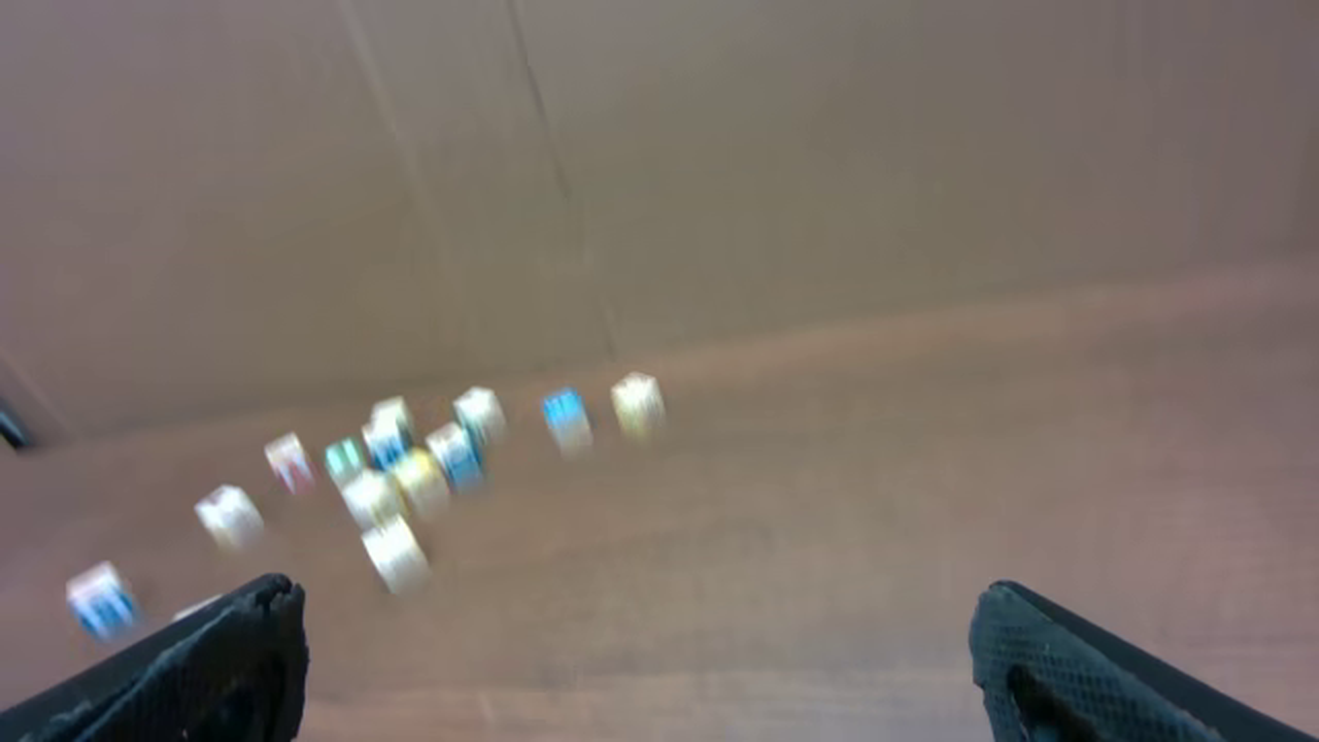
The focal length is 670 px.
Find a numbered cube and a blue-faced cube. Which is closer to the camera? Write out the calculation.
Numbered cube: pixel (450, 444), depth ≈ 55.3 cm
Blue-faced cube: pixel (104, 606), depth ≈ 50.0 cm
Comparison: 50.0 < 55.3
Closer: blue-faced cube
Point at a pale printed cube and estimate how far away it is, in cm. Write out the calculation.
Position in the image: (392, 545)
Opposite edges: (380, 526), (413, 584)
Apparent size = √((413 − 380)² + (584 − 526)²) = 67 px
Real size ≈ 4.7 cm
Distance from the camera = focal length × real size / apparent size = 670 × 4.7 / 67 = 47.0 cm
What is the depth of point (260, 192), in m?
0.654
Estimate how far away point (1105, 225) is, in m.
0.568
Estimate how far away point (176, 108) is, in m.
0.620
